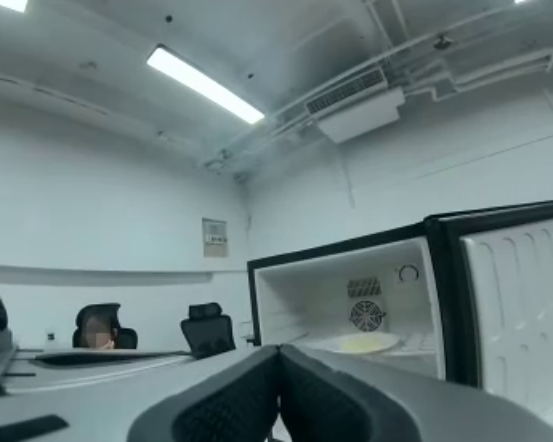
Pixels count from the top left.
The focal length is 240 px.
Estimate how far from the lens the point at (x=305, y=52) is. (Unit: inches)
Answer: About 88.5 inches
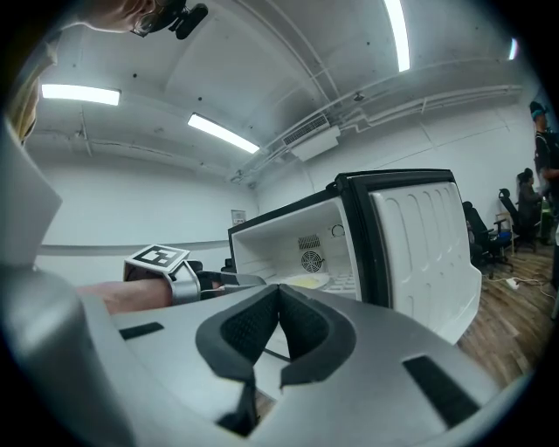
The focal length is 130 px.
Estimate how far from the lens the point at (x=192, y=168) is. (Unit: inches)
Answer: About 96.1 inches
